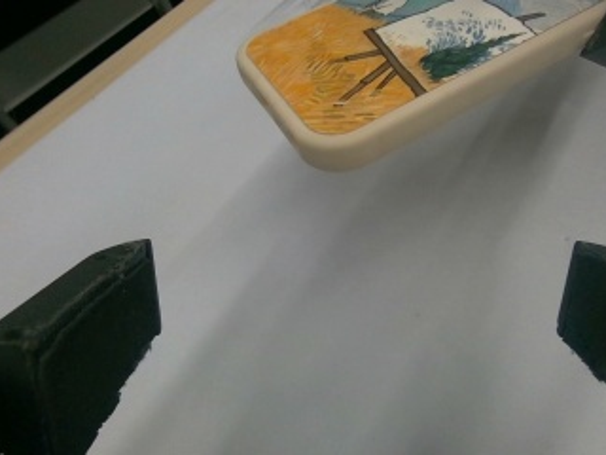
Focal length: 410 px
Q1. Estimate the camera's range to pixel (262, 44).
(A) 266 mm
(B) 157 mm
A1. B

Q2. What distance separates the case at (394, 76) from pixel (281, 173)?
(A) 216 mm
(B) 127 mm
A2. B

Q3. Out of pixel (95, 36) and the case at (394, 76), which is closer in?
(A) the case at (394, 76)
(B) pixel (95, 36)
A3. A

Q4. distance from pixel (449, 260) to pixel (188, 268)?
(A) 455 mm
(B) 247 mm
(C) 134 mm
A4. C

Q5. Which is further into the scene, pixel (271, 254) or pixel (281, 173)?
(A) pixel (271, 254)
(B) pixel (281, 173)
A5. B

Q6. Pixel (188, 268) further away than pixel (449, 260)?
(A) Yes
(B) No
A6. A

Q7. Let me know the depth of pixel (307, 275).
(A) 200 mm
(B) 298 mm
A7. A

